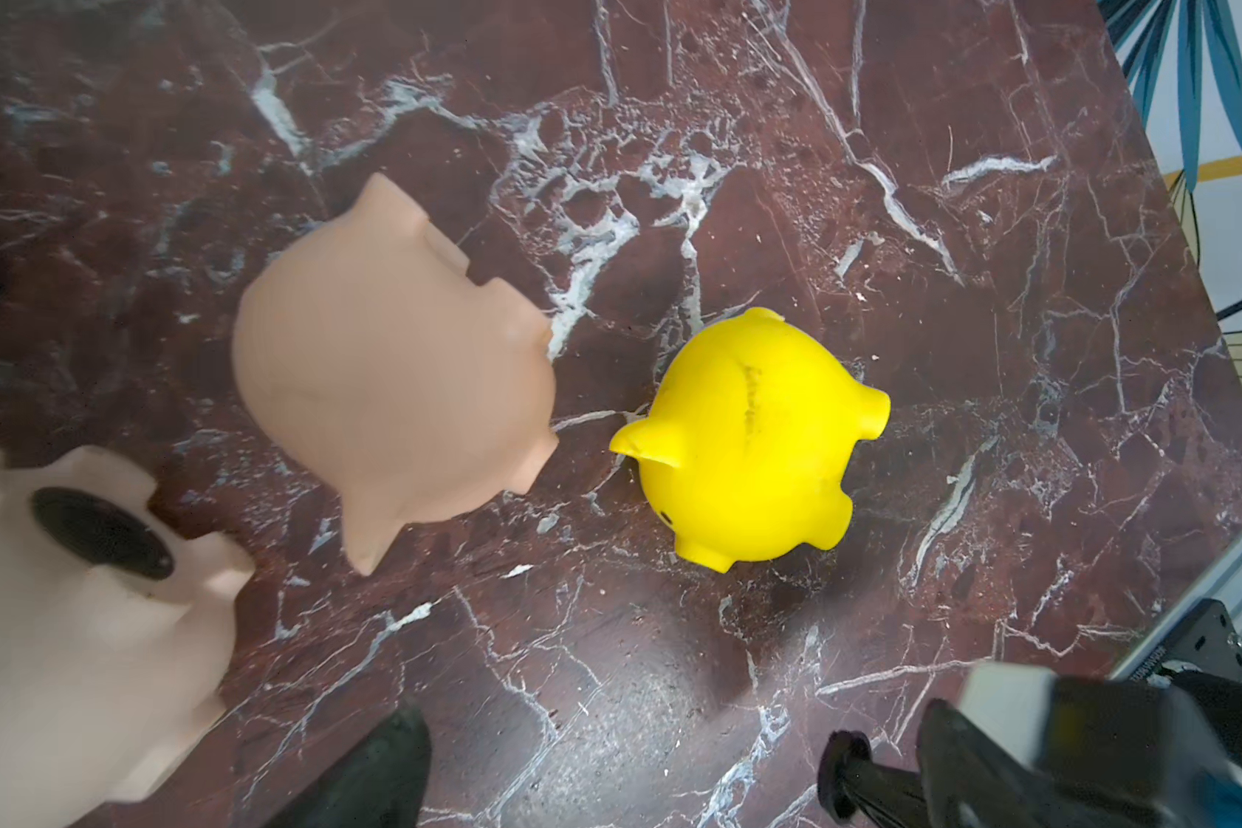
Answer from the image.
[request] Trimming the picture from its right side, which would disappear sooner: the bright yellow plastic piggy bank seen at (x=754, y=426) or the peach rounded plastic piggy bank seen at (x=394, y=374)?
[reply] The bright yellow plastic piggy bank
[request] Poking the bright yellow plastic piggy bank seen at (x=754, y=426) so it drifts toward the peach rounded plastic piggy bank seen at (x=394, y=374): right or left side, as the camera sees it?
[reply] Right
